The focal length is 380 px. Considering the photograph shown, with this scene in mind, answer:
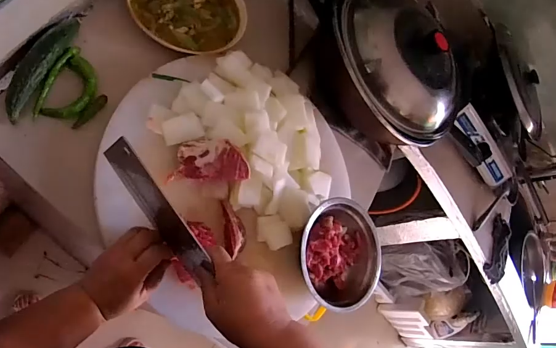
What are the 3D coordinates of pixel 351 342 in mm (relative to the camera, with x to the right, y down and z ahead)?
(376, 773, 1646)

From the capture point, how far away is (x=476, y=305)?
144.1 cm

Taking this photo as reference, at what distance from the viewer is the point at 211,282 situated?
34.9 cm

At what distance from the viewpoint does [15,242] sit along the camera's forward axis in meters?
0.917

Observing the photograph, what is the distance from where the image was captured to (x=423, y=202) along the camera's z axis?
1120 millimetres

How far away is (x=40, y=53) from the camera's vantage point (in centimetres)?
39.0

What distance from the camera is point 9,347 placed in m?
0.238

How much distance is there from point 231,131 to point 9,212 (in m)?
0.843

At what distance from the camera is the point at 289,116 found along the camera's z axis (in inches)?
22.13

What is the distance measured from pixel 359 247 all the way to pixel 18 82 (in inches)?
21.75

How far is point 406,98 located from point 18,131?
641mm

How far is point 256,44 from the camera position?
602 millimetres

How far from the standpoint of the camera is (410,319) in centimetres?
151.7

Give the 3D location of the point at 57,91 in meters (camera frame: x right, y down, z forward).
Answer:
(-0.277, -0.116, 0.422)

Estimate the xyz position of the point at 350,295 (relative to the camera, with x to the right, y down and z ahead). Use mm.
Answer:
(120, 186, 570)
